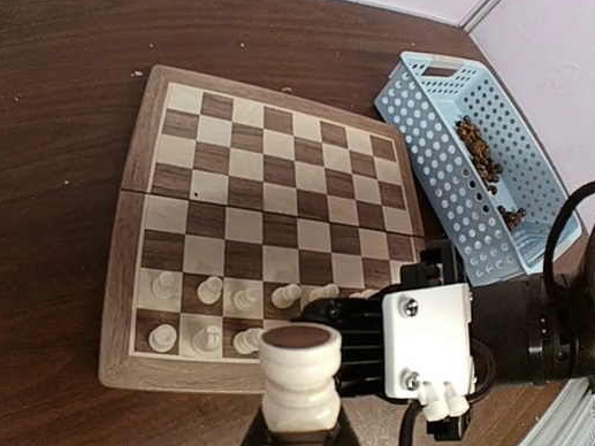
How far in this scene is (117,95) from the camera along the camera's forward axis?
333 millimetres

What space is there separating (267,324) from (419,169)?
27.1cm

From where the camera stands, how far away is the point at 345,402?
302 millimetres

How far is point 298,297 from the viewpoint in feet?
0.92

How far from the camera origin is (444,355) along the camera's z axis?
12.6 centimetres

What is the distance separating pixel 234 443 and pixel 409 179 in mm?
311

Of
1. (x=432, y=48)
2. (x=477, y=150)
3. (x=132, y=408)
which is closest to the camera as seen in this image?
(x=132, y=408)

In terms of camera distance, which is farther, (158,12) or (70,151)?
(158,12)

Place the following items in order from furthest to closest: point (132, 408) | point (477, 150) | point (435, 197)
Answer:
point (477, 150) > point (435, 197) > point (132, 408)

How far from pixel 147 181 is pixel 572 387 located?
60.1 centimetres

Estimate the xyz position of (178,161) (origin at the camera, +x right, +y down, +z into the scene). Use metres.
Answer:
(-0.097, -0.050, 0.304)

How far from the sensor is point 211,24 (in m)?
0.43

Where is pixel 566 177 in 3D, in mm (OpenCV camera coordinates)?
(590, -98, 706)

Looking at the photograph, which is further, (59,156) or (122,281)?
(59,156)

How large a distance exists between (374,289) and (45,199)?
11.33 inches

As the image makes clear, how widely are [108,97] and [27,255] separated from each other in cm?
17.0

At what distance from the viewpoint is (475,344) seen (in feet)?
0.53

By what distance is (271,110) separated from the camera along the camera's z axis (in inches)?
14.54

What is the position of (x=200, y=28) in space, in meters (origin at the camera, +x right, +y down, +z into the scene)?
(-0.117, -0.235, 0.418)

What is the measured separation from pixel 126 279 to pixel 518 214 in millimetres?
511

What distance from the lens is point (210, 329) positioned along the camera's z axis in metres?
0.26

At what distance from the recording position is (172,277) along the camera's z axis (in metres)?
0.26

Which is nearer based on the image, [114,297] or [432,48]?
[114,297]
